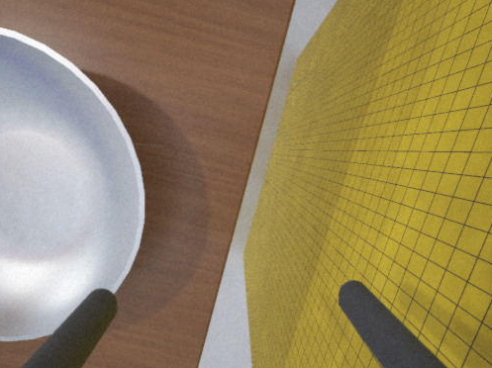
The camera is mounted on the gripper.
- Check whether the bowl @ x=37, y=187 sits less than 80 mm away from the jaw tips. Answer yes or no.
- no
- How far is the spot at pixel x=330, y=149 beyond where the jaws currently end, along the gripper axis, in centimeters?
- 26.8 cm
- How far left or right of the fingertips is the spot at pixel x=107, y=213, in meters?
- left 0.084 m
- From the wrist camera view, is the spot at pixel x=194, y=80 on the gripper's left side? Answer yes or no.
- yes
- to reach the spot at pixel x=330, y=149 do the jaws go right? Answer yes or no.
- yes
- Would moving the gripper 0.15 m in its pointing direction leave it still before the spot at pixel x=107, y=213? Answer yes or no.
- no
